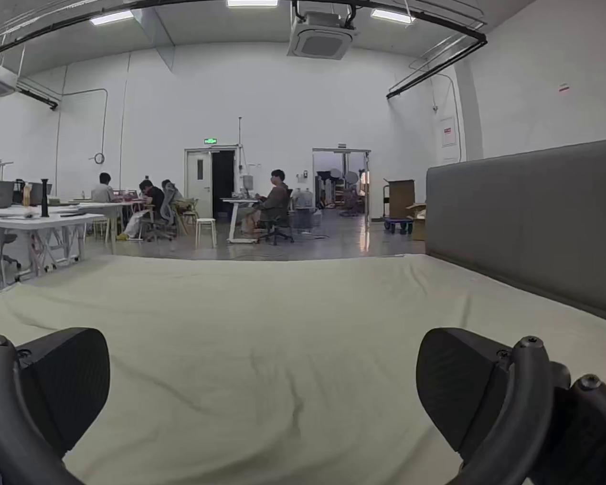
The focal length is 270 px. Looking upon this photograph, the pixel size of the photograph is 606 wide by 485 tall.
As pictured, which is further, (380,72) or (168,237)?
(380,72)

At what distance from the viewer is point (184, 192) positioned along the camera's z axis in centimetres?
666.2

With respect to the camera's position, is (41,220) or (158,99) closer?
(41,220)

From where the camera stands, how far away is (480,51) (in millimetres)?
5539

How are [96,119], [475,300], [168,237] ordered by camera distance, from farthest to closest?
[96,119] → [168,237] → [475,300]

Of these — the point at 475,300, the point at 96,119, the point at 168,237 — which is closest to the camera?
the point at 475,300

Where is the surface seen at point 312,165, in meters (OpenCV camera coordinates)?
(0.286, -2.075, 7.154)

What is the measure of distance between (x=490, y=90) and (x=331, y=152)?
508.2 centimetres

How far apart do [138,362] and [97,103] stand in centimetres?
875.2

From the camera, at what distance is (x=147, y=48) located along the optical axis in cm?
562.4

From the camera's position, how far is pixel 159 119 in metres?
6.185

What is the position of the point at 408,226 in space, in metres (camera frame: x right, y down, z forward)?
(2.316, -0.293, 5.733)

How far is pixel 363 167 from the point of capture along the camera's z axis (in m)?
7.498

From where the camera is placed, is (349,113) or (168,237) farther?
(349,113)

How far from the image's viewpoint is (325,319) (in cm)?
78.3

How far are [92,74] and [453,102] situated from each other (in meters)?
11.040

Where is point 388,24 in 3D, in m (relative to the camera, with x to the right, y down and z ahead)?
(2.512, -5.519, 5.382)

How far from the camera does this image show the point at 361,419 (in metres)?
0.395

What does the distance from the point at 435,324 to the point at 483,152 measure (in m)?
8.139

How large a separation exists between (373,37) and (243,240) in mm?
6642

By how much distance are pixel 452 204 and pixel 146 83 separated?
26.684 ft

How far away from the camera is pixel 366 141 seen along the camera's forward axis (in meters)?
7.298

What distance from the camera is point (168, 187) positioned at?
14.396 feet
